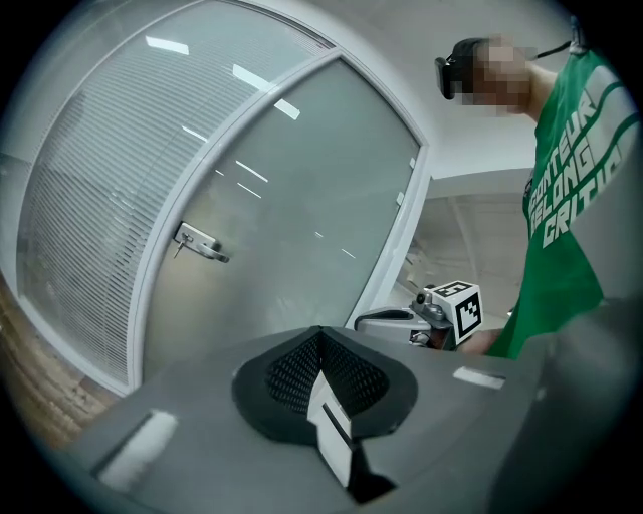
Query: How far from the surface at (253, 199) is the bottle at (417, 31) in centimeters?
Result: bottle not visible
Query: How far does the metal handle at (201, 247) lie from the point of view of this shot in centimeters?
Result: 44.3
